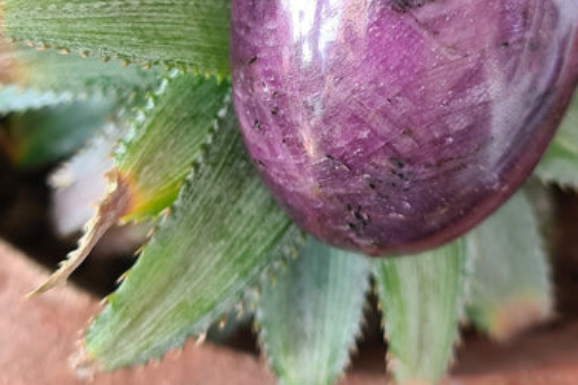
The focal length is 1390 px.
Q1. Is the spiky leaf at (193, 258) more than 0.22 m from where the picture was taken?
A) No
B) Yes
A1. A

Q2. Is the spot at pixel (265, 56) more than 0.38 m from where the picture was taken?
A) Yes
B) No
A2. B

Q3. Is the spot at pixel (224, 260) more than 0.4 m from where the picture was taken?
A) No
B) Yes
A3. A

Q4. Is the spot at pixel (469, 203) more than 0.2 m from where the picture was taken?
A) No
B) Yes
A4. A

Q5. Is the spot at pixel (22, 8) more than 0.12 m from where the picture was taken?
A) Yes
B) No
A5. A

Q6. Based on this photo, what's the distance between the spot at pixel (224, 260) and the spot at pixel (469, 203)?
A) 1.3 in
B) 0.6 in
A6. A

